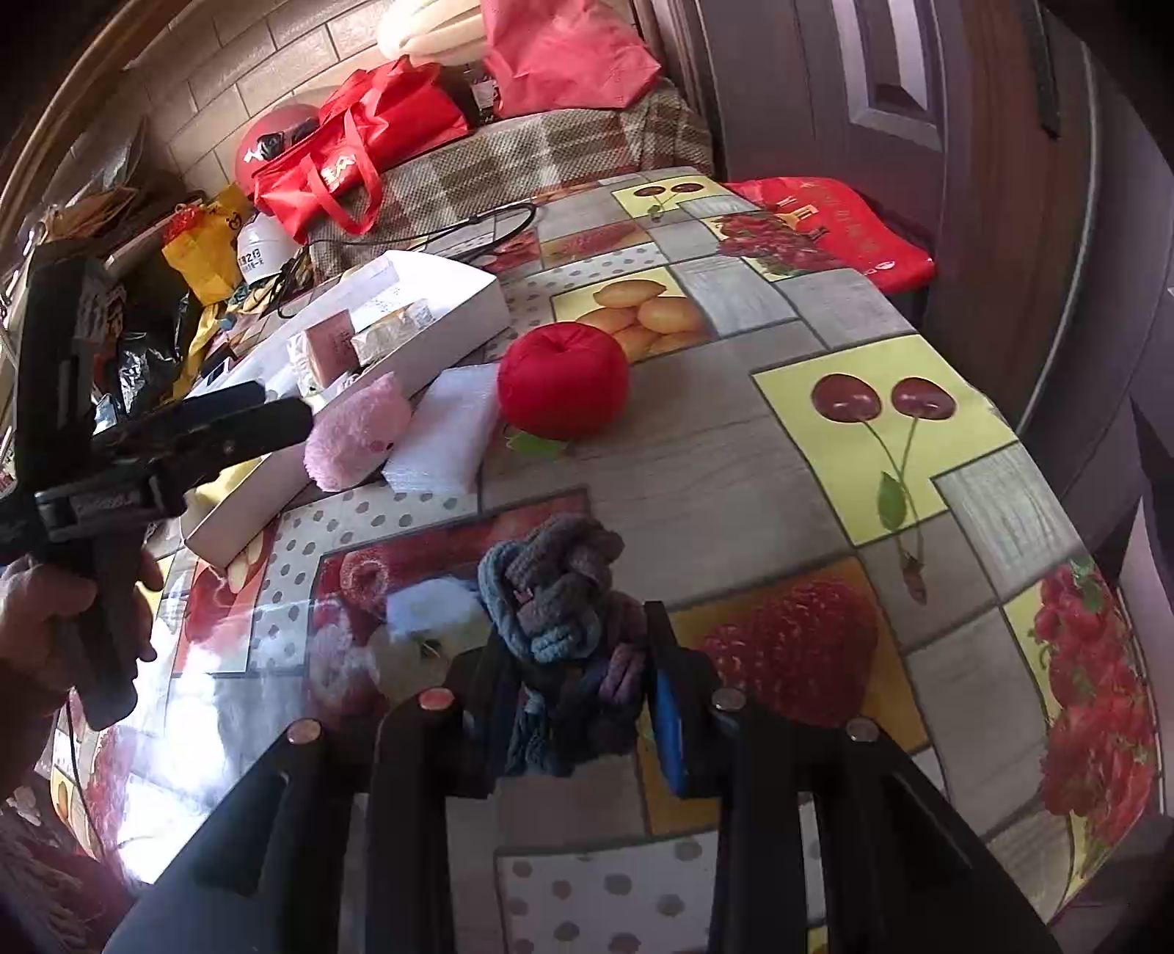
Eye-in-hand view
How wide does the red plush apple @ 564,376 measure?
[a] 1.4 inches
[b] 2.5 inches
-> b
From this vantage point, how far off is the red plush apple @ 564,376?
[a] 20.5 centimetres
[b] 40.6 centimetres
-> a
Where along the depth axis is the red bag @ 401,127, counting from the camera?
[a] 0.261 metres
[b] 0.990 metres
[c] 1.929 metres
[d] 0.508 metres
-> d
